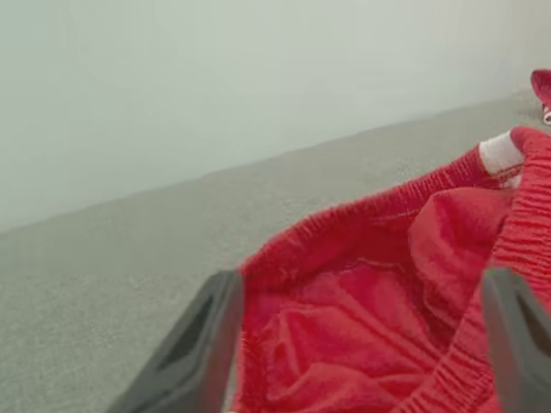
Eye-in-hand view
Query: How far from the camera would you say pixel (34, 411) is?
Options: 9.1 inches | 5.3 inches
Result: 9.1 inches
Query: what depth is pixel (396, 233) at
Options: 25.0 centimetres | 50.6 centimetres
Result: 25.0 centimetres
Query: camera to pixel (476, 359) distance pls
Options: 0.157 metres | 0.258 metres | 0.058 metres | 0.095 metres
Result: 0.157 metres
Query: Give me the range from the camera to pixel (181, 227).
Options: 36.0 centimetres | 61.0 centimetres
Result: 36.0 centimetres
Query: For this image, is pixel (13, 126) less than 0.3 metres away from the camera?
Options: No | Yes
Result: No
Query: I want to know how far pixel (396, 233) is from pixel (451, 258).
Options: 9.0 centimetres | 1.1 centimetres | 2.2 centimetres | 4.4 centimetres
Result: 4.4 centimetres
